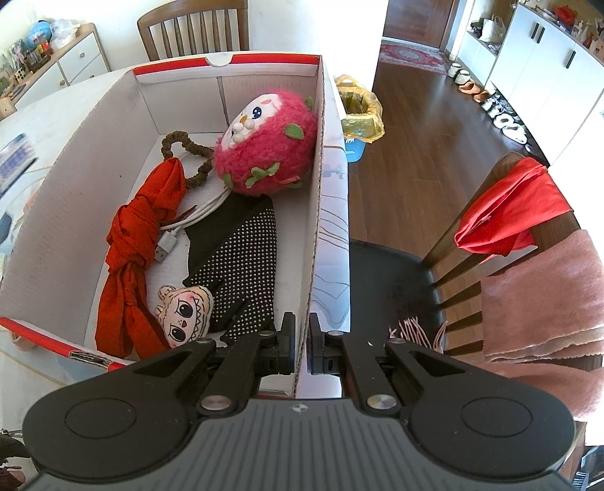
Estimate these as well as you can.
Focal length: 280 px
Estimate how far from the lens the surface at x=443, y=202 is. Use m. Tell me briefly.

Somewhere near 1.187 metres.

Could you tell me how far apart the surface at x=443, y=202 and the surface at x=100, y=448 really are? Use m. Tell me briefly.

approx 1.380 metres

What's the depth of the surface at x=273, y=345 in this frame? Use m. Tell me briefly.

The camera is 0.095 metres from the surface at x=273, y=345.

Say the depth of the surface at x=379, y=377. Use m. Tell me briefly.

That's 0.066 metres.

